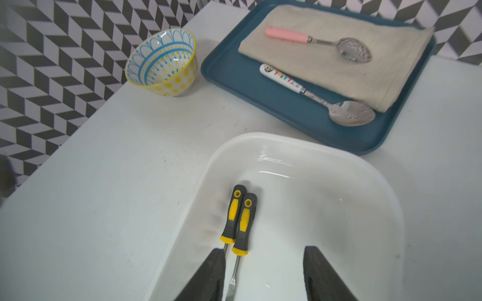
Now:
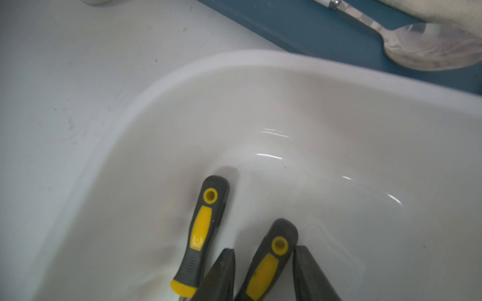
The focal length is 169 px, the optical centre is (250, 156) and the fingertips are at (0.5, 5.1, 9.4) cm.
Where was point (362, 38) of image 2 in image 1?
[317, 108]
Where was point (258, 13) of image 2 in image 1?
[262, 98]
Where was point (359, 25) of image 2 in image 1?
[315, 102]
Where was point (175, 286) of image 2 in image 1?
[222, 238]
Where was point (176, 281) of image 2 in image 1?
[222, 236]
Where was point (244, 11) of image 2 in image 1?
[255, 97]
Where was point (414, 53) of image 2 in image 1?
[343, 117]
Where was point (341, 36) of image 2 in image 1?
[306, 108]
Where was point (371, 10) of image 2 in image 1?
[322, 94]
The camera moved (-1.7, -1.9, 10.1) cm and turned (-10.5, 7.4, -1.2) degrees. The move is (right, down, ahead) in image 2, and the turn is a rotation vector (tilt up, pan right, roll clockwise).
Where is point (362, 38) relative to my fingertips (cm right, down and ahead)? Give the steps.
Same point in image 1: (317, 108)
Lens distortion: small
Without the rotation = (317, 108) rotated by (10.5, -7.4, 1.2) degrees = (298, 77)
Parallax in x = 298 − 362 = -64 px
Pixels from centre = 298 − 250 = 48 px
Depth = (focal length × move right − pixels from centre × move ahead) / parallax = (169 × (-1.7) − 48 × 10.1) / (-64) = (-287.3 − 484.8) / (-64) = -772.1 / (-64) = 12.1 cm
Right of the camera ≈ 8.0 cm
Down from the camera ≈ -7.9 cm
Offset = (right, down, depth) − fingertips = (8.0, -7.9, 12.1) − (0.5, 5.1, 9.4) = (7.5, -13.0, 2.7) cm
Is that point where the fingertips would close? no
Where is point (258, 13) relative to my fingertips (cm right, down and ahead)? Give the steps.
Same point in image 1: (262, 98)
Lens distortion: small
Without the rotation = (262, 98) rotated by (10.5, -7.4, 1.2) degrees = (242, 61)
Parallax in y = 61 − 13 = 48 px
Pixels from centre = 61 − 156 = -95 px
Depth = (focal length × move down − pixels from centre × move ahead) / parallax = (169 × (-1.9) − (-95) × 10.1) / 48 = (-321.1 − (-959.5)) / 48 = 638.4 / 48 = 13.3 cm
Right of the camera ≈ 0.6 cm
Down from the camera ≈ -10.5 cm
Offset = (right, down, depth) − fingertips = (0.6, -10.5, 13.3) − (0.5, 5.1, 9.4) = (0.1, -15.6, 3.9) cm
Is that point where the fingertips would close? no
